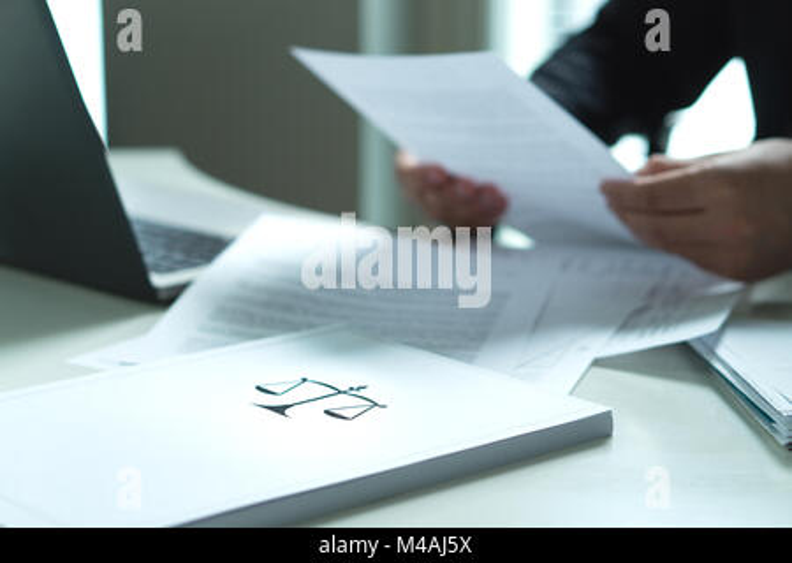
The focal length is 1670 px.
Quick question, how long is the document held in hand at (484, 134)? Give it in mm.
258
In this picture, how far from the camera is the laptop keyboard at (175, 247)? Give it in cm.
116.2
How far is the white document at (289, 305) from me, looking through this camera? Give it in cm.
100.9
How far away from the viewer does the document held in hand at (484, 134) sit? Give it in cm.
111.5
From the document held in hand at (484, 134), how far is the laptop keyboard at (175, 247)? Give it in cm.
23.0
